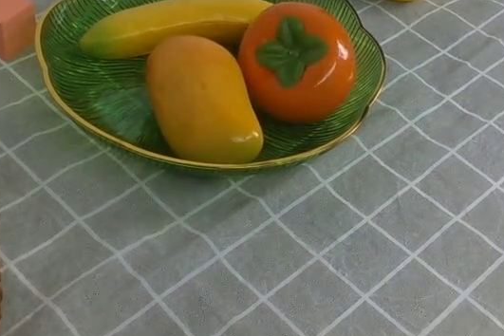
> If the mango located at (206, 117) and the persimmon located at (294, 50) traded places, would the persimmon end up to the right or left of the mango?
left
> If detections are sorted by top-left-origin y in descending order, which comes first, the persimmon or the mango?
the mango
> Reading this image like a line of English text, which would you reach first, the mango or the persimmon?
the mango
